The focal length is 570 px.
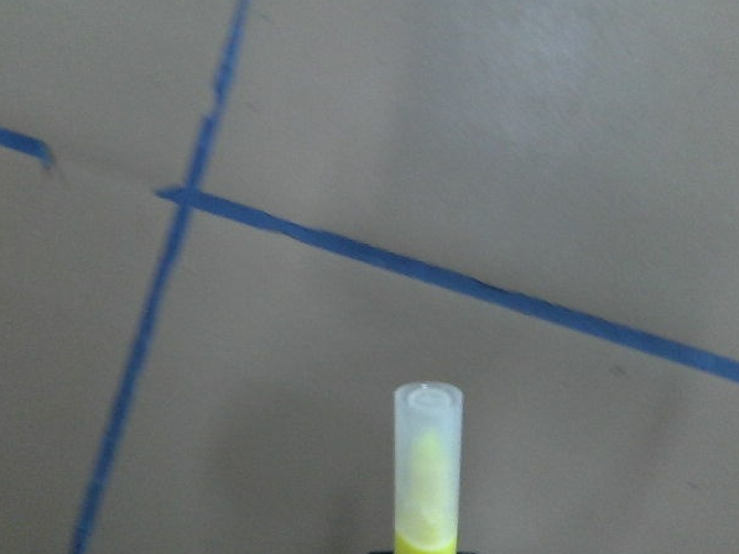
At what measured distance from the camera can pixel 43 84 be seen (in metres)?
0.33

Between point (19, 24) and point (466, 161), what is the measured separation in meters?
0.27

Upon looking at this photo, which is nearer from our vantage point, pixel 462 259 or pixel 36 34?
pixel 462 259

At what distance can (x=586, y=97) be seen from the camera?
11.79 inches

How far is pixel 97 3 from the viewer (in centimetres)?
32.8

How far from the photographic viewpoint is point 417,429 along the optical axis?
150 millimetres

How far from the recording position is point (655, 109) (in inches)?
11.65

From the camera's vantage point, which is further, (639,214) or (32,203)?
(32,203)

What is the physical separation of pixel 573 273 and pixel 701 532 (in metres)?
0.14

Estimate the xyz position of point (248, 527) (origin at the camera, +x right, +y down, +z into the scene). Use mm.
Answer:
(-64, 132, 301)

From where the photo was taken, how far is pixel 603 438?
288mm

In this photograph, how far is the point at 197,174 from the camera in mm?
316

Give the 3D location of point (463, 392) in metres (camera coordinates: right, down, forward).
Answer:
(0.049, 0.060, 0.296)

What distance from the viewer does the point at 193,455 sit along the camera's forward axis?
1.004 ft

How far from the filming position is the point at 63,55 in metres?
0.33

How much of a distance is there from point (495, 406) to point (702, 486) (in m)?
0.11

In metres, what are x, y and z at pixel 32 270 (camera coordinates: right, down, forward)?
(-0.189, -0.004, 0.322)

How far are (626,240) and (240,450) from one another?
0.23 meters

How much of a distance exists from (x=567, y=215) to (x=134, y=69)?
0.826ft

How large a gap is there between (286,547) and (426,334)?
0.13 metres
